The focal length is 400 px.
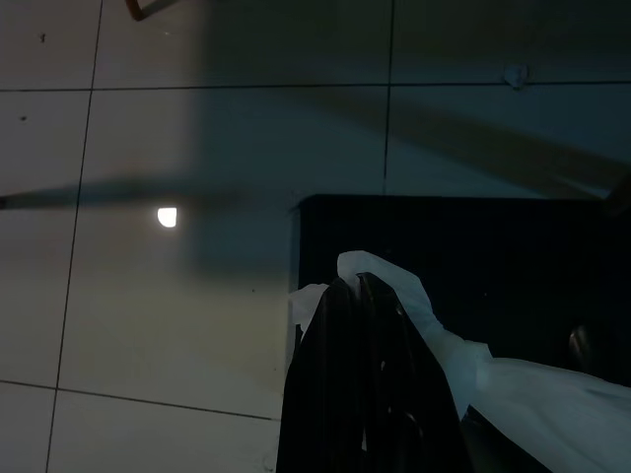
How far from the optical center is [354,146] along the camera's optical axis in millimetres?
680

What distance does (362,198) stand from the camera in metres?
0.667

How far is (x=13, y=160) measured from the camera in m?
0.787

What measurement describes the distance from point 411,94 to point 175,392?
2.150 ft

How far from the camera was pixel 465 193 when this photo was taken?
641 mm

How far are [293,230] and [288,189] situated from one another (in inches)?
2.82

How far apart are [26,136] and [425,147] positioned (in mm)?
783

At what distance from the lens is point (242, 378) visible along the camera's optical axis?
66.3 cm

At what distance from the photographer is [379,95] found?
0.685m

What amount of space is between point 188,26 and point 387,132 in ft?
1.439

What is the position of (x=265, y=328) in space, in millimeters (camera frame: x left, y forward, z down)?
(95, 665, 155)

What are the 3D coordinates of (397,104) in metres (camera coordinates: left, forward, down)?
(-0.129, 0.678, -0.225)

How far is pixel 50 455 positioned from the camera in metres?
0.716

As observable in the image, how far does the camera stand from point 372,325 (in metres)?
0.082
